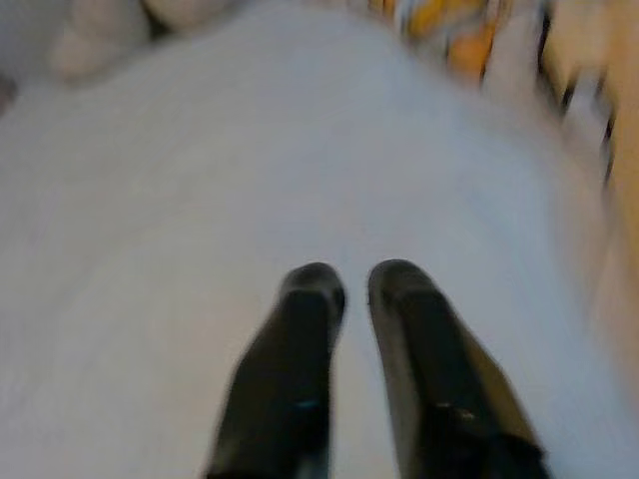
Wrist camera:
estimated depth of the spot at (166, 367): 0.26 m
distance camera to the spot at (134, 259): 0.36 m
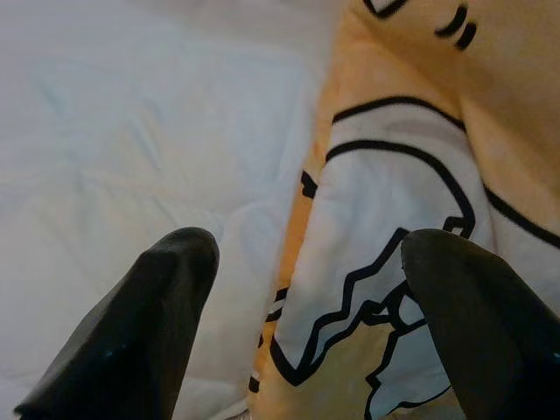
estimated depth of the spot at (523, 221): 0.18 m
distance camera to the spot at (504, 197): 0.17 m
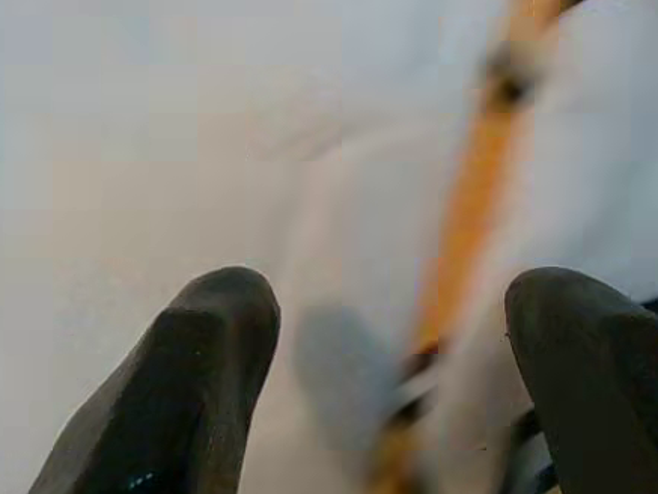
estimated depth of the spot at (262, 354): 0.11 m
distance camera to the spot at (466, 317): 0.11 m
